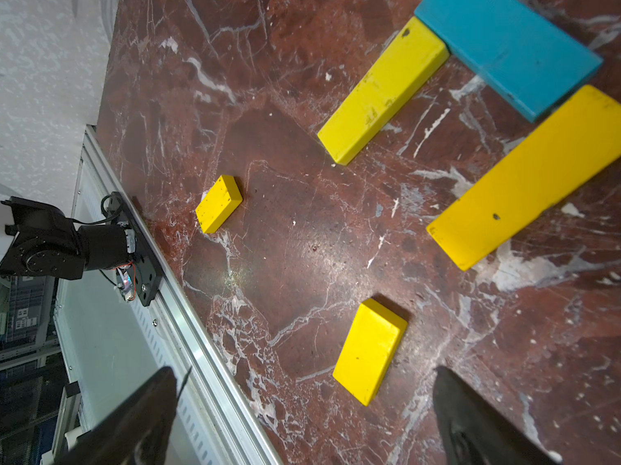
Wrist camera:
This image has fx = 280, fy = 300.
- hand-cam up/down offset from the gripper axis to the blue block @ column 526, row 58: Up by 9.4 centimeters
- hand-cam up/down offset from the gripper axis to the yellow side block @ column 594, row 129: Up by 6.7 centimeters
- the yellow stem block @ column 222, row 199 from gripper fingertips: 21.5 centimeters
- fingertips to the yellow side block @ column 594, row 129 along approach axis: 6.2 centimeters
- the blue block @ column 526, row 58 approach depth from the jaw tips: 9.1 centimeters
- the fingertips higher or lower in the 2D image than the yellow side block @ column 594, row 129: Lower
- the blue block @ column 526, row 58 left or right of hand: Right
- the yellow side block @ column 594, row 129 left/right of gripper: Right
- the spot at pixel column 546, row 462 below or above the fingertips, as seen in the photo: Below
